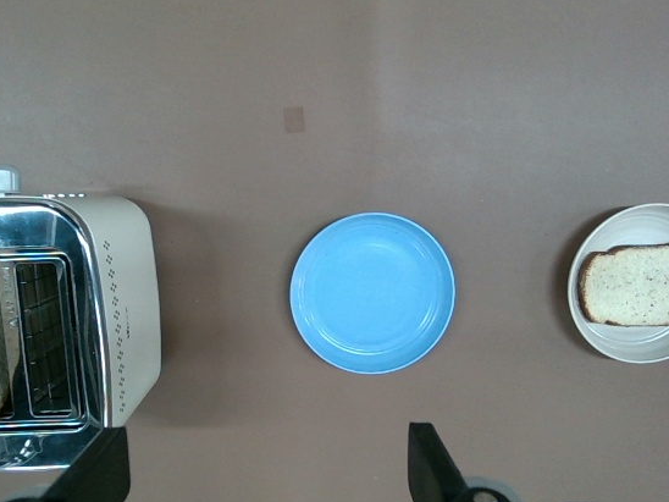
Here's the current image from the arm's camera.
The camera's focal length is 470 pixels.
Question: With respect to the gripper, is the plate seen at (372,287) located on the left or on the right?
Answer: right

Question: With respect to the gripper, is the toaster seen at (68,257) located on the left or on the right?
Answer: left

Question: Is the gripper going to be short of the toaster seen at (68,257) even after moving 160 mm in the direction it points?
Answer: yes

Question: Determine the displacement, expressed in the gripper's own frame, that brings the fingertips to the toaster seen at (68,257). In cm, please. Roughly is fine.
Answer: left: 19 cm, up: 4 cm and forward: 24 cm

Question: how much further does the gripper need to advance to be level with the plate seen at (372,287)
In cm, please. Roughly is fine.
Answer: 42 cm

